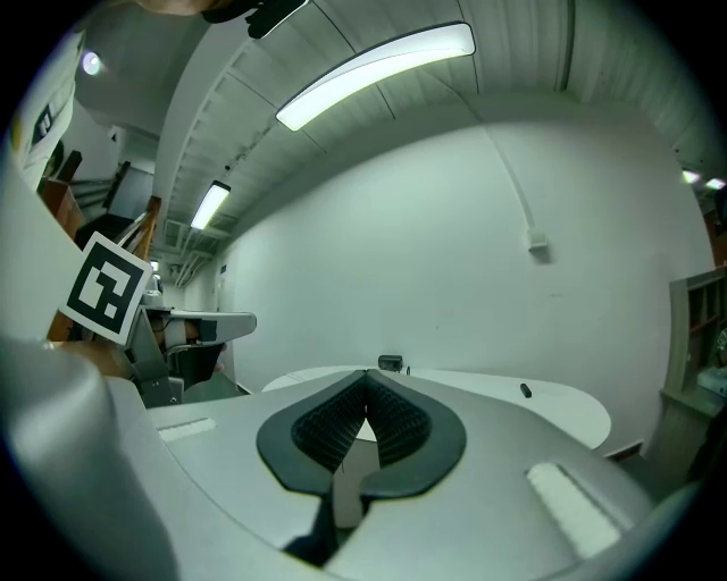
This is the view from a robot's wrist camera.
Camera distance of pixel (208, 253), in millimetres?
Approx. 2979 mm
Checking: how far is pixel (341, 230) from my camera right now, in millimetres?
Approx. 1171 mm
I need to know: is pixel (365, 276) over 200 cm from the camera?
No
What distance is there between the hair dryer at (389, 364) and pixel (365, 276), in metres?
Approx. 0.518 m
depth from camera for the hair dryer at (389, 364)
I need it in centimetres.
Approx. 80.7 cm
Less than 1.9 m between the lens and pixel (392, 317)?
Yes
